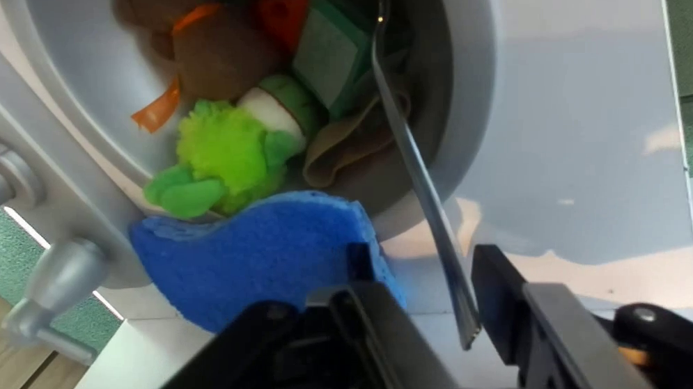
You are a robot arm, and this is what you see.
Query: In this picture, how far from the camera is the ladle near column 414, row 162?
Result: 14.8cm
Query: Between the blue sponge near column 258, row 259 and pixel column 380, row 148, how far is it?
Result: 6.1cm
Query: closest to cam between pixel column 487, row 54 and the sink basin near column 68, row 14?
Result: pixel column 487, row 54
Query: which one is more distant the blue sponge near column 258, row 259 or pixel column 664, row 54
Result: the blue sponge near column 258, row 259
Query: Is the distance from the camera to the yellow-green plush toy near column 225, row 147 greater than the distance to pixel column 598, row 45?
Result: yes
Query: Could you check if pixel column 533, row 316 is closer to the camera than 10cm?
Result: no
